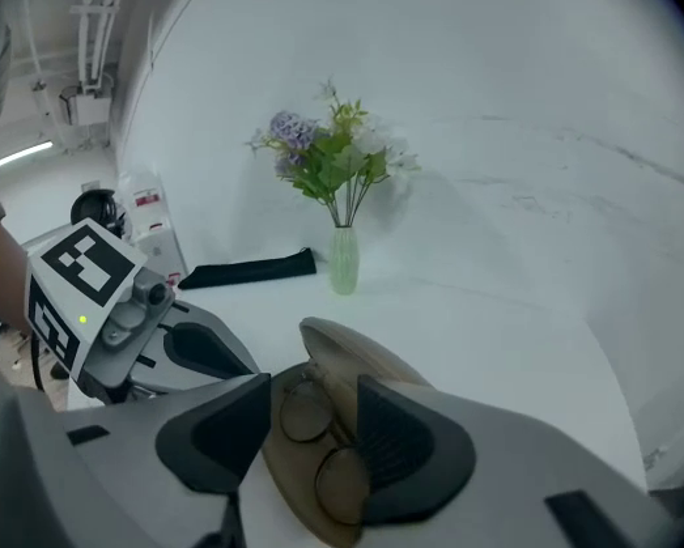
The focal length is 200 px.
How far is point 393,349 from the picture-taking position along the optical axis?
9.87 inches

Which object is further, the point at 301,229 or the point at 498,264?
the point at 301,229

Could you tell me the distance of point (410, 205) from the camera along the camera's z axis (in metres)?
0.371

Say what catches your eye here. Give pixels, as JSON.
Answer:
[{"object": "glasses", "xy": [307, 413]}]

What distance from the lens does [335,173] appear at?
0.266 meters

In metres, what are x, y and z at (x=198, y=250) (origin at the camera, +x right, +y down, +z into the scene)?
(-0.812, -0.145, 0.950)

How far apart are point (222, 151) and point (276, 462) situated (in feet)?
2.728

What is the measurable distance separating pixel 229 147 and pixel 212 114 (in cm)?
18.4

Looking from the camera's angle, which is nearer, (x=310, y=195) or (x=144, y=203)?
(x=310, y=195)

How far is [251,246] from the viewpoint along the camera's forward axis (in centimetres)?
66.5

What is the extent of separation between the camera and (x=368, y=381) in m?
0.086

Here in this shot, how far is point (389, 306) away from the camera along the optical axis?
1.101 feet

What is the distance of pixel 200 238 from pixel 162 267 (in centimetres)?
60.8

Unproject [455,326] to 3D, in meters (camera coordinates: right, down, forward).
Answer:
(0.178, 0.079, 0.284)

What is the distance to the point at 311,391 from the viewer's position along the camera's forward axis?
0.163 m

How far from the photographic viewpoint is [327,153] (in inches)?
9.18

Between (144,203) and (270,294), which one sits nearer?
(270,294)

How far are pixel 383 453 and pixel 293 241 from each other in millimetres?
536
